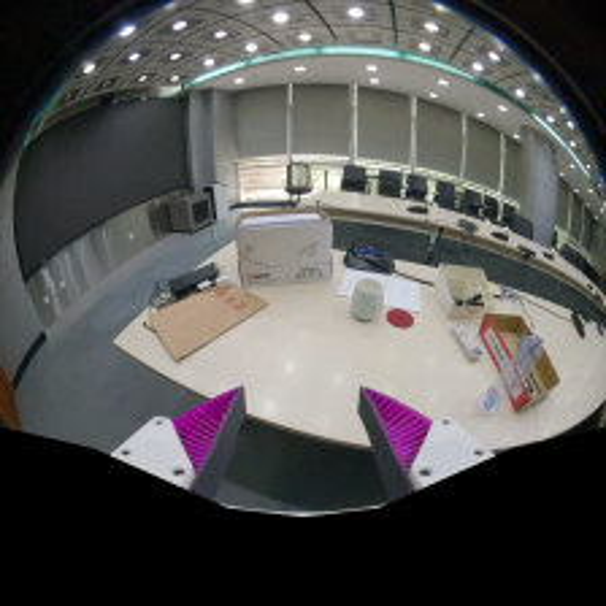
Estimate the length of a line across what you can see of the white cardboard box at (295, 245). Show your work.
Real size ≈ 30.2 cm
Opposite edges: (239, 250), (331, 243)
Size in pixels = √((331 - 239)² + (250 - 243)²) = 92 px
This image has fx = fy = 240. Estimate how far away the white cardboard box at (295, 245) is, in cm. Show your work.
Distance from the camera = focal length × real size / size in pixels = 240 × 30.2 / 92 = 78.8 cm
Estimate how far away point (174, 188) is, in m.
3.51
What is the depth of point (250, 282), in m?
0.81
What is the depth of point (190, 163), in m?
3.57
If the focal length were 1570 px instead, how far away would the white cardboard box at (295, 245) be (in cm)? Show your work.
Distance from the camera = focal length × real size / size in pixels = 1570 × 30.2 / 92 = 515.4 cm
